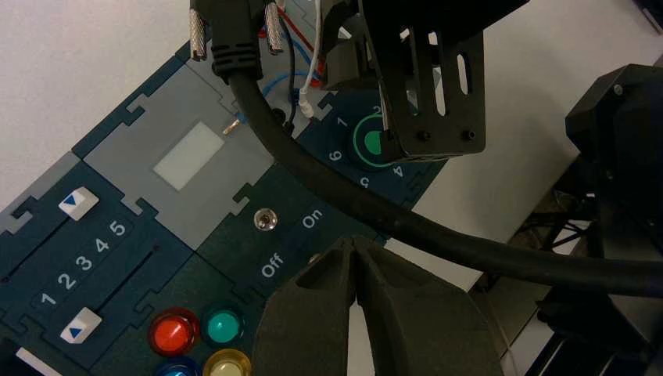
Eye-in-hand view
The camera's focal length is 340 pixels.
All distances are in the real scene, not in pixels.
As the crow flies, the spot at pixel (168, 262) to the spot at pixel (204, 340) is 6.0 centimetres.
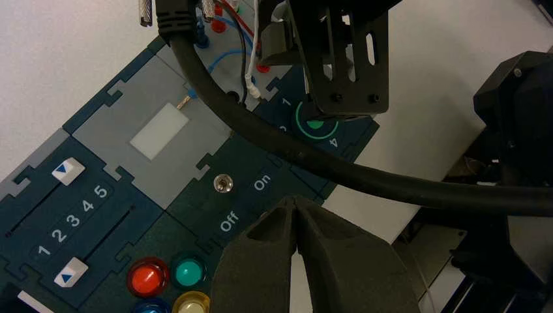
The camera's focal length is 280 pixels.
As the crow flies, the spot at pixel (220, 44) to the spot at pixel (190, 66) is 19.9 centimetres.
